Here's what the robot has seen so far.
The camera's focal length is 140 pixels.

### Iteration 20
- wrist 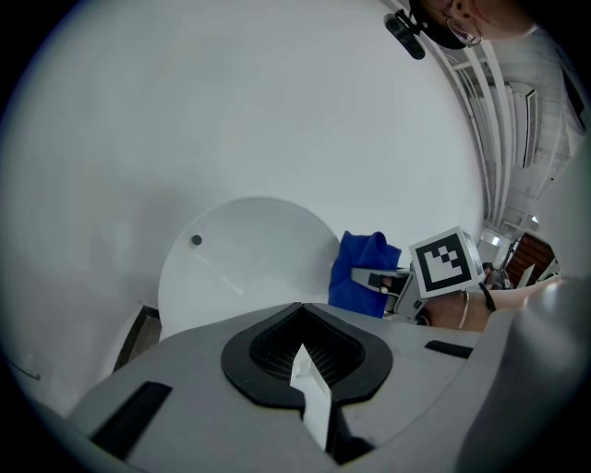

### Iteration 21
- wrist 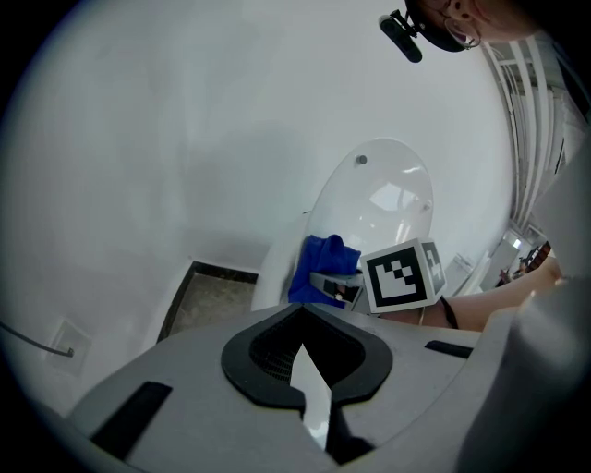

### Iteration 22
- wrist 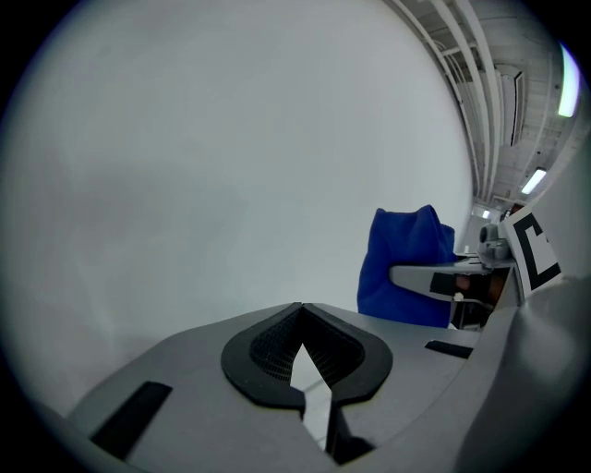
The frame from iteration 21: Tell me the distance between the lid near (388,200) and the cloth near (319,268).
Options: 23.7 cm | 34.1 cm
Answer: 23.7 cm
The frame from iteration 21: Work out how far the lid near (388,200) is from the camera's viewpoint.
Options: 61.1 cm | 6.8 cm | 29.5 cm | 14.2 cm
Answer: 29.5 cm
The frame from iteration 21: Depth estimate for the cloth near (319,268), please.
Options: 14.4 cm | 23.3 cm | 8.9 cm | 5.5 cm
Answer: 23.3 cm
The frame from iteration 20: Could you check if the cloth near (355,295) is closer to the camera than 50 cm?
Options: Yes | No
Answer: Yes
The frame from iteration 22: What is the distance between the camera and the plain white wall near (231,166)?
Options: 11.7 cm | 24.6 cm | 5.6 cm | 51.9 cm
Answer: 24.6 cm
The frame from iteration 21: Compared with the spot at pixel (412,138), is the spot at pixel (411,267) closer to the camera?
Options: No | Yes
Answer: Yes
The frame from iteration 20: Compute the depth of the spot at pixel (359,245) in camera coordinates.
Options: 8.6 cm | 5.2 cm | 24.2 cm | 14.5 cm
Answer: 24.2 cm
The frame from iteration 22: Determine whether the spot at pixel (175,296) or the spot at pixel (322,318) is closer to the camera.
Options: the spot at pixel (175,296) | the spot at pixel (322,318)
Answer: the spot at pixel (322,318)
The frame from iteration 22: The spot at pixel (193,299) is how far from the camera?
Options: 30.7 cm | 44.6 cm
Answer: 30.7 cm
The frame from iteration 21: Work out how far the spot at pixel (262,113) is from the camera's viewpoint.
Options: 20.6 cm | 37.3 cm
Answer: 37.3 cm
